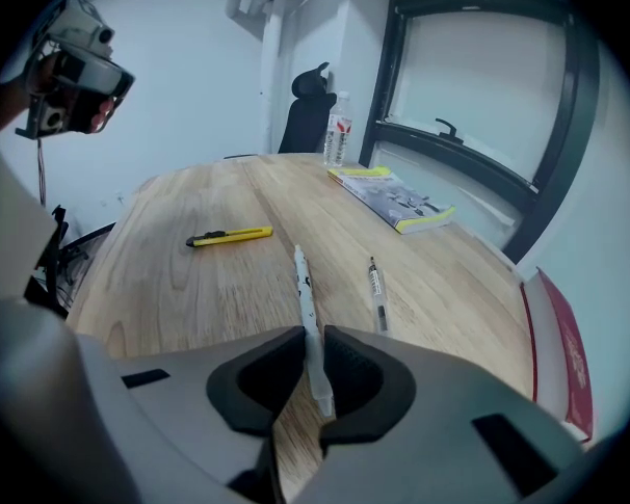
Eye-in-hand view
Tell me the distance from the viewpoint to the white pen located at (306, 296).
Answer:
12.8 cm, roughly.
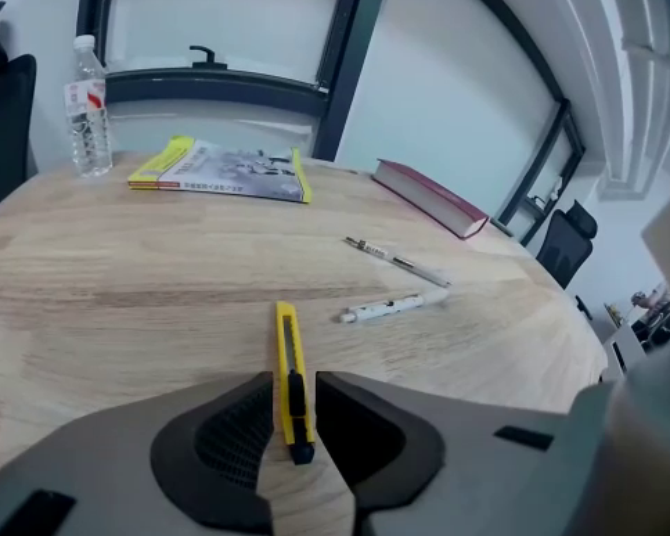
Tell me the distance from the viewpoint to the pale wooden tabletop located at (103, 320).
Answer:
8.6 cm, roughly.
